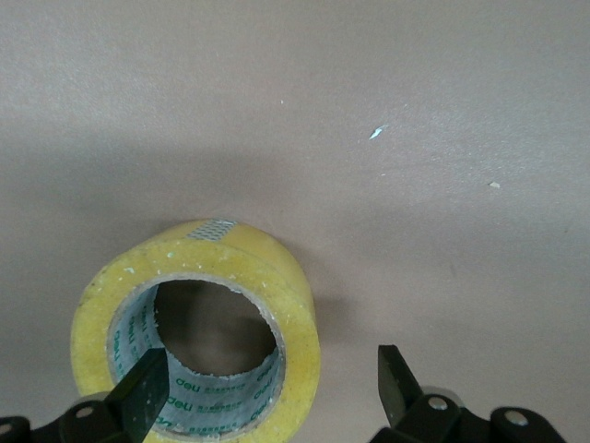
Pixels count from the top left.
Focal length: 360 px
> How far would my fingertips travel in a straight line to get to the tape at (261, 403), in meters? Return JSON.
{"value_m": 0.022}
